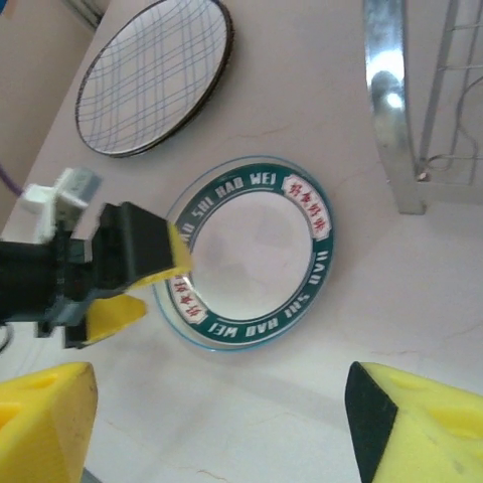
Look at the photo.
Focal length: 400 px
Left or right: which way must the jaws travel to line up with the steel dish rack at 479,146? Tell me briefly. Right, that's it.
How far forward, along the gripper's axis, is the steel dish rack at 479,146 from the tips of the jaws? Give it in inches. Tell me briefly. 10.0 in.
